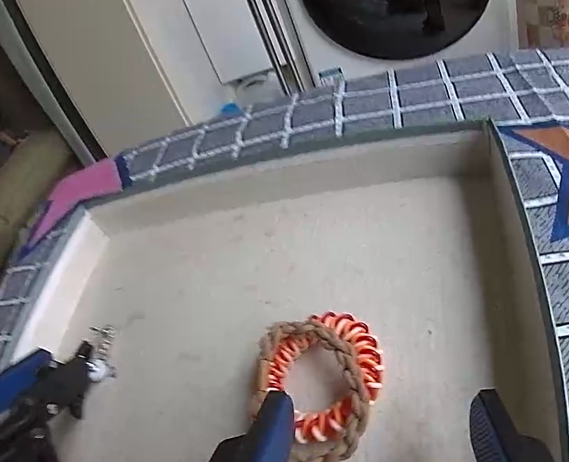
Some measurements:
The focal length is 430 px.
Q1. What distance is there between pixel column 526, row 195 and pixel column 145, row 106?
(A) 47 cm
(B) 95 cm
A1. B

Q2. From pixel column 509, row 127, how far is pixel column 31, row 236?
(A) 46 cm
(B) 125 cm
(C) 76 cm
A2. A

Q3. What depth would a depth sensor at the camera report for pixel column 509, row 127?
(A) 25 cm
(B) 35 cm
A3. A

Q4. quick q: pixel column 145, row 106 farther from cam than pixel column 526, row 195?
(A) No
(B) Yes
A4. B

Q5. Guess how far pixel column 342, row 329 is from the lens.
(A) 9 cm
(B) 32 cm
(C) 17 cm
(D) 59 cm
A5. C

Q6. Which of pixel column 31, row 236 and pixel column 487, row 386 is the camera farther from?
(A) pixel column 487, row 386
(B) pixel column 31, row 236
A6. B

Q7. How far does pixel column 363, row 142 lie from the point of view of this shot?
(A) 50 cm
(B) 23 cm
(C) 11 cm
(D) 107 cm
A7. B

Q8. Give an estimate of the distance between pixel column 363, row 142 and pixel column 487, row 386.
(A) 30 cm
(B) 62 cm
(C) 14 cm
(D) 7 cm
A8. C

